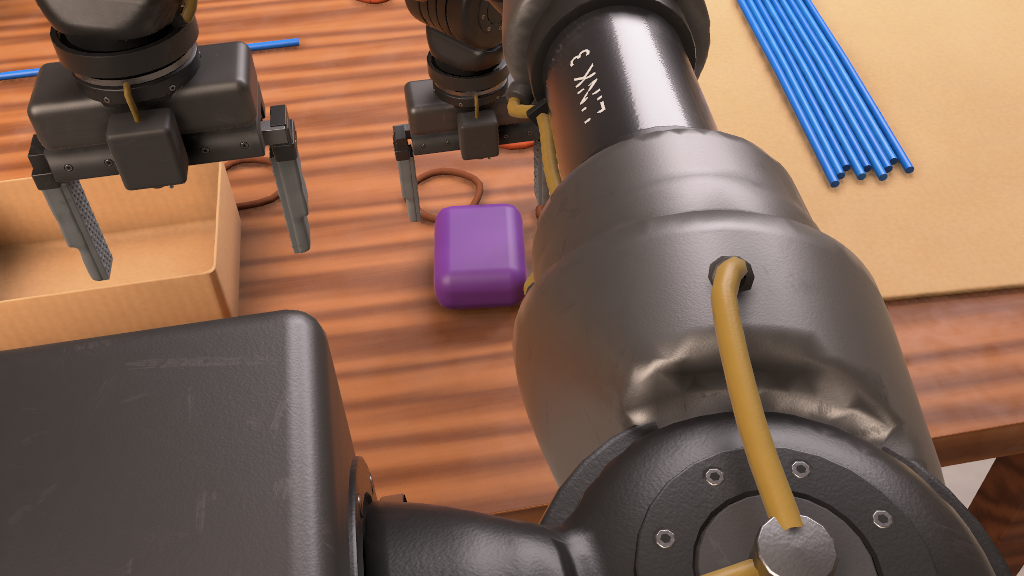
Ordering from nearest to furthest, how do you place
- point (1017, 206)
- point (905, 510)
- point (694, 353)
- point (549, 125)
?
point (905, 510) → point (694, 353) → point (549, 125) → point (1017, 206)

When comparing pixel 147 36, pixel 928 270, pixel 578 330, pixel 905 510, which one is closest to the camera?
pixel 905 510

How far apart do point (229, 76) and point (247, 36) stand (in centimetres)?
87.9

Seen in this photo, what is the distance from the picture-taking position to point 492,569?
0.188m

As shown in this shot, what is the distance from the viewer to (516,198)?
1.059 metres

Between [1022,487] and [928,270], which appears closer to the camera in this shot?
[928,270]

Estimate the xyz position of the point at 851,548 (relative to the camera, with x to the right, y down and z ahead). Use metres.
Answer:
(0.067, 0.051, 0.190)

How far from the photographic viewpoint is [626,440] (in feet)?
0.739

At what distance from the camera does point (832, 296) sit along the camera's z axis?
242 mm

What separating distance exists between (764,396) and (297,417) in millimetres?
114

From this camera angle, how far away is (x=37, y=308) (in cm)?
85.0

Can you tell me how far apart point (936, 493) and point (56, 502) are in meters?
0.175

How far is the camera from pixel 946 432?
823 millimetres

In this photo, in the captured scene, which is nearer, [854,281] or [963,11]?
[854,281]

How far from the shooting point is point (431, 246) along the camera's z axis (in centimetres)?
100.8

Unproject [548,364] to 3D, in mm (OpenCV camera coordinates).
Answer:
(10, 21, 262)

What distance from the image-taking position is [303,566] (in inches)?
6.21

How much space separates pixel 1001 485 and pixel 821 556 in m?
1.065

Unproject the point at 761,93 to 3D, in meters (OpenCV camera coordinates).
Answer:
(0.304, -0.237, 1.175)

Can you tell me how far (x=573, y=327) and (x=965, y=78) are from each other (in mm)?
1114

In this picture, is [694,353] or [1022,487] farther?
[1022,487]

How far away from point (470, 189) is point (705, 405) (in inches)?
33.74

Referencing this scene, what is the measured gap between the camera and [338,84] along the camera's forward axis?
1.229 meters
